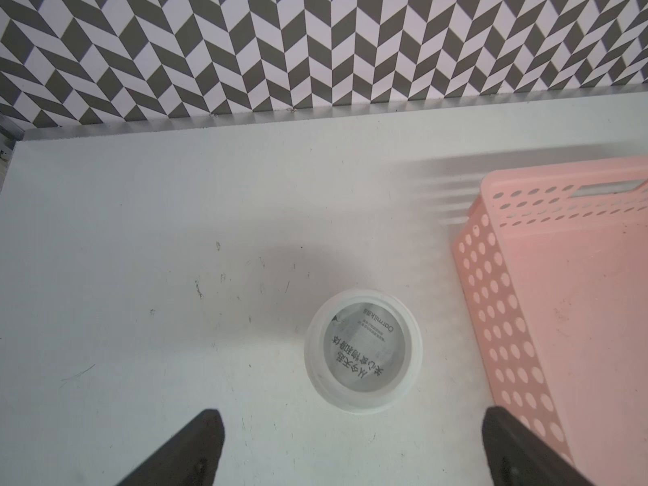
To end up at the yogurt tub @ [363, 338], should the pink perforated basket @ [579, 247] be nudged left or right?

left

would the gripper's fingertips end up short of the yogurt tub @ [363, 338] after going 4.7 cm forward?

yes

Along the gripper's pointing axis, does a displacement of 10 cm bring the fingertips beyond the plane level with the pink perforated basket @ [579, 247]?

no

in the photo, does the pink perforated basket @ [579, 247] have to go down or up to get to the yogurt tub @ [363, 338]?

down

